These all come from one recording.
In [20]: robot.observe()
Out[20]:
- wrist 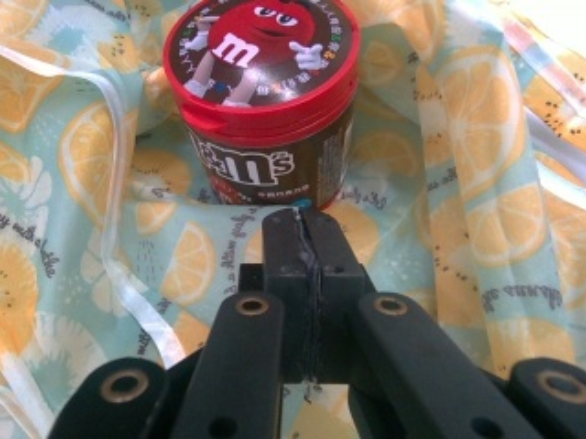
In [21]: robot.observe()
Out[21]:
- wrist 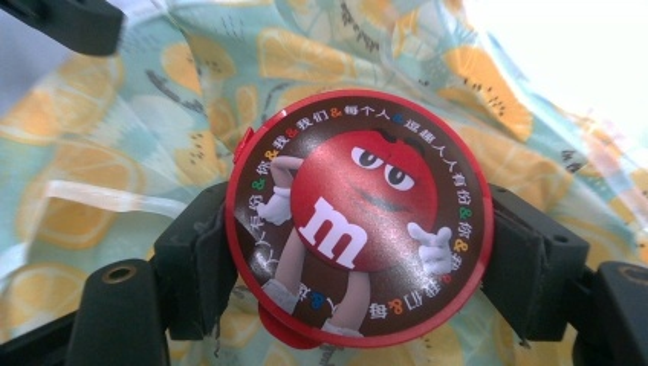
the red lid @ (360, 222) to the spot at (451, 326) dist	9 centimeters
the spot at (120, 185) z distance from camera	11 centimeters
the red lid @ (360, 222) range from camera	8 centimeters
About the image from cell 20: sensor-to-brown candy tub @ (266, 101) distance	11 centimeters
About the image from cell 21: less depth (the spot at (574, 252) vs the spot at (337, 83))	the spot at (574, 252)
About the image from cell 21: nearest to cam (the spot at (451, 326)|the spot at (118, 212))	the spot at (118, 212)
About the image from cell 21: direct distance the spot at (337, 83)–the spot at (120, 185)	10 centimeters
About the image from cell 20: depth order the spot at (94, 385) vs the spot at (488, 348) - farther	the spot at (488, 348)
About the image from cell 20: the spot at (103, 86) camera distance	14 centimeters
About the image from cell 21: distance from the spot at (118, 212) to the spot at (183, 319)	6 centimeters
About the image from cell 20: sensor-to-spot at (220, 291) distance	15 centimeters
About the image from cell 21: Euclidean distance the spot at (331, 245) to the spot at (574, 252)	5 centimeters
